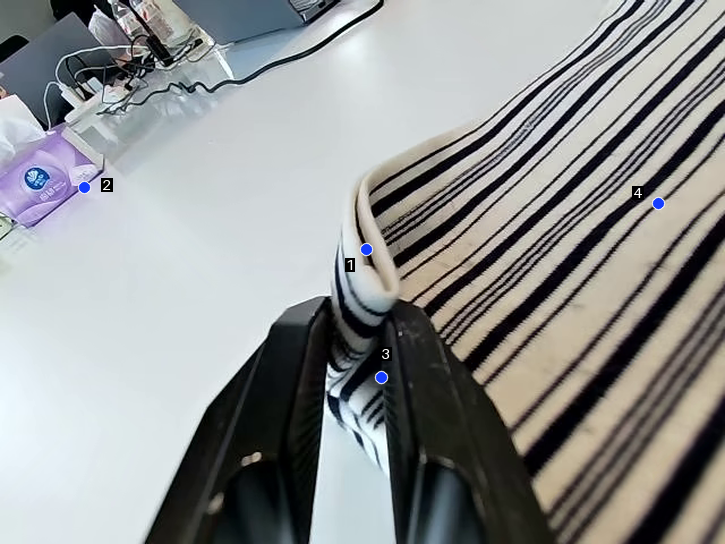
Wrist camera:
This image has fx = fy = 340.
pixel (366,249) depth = 9.1 centimetres
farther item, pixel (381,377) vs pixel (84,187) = pixel (84,187)
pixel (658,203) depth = 11.7 centimetres
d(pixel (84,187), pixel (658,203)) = 61.8 centimetres
